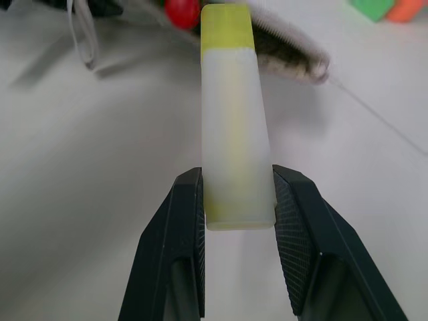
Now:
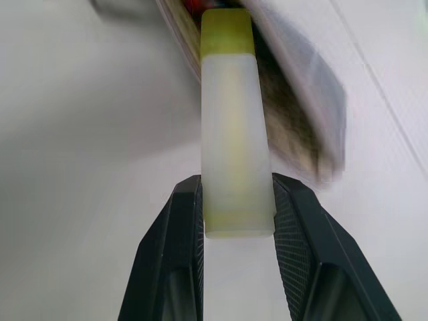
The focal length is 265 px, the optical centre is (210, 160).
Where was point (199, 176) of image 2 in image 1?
on the gripper
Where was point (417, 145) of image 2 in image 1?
[395, 124]
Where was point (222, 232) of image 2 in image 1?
moved
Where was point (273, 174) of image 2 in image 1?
on the gripper
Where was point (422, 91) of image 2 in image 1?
[380, 78]
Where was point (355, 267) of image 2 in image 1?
on the gripper
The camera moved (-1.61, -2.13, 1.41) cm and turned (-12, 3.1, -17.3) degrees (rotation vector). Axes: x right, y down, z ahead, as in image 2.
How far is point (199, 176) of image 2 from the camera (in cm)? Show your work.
Match in image 1: it moves with the camera, so can't triangulate
Depth ≈ 9.1 cm
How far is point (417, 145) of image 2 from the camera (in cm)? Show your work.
Match in image 1: (395, 124)
Lens distortion: small
Without the rotation = (395, 124) rotated by (12, -3.1, 17.3) degrees = (390, 124)
Shift in x = 390 - 417 = -27 px
Pixels from centre = 390 - 210 = 180 px
Depth = (focal length * move right - pixels from centre * move ahead) / shift = (265 * (-1.61) - 180 * 1.41) / (-27) = (-426.65 - 253.8) / (-27) = -680.45 / (-27) = 25.2 cm
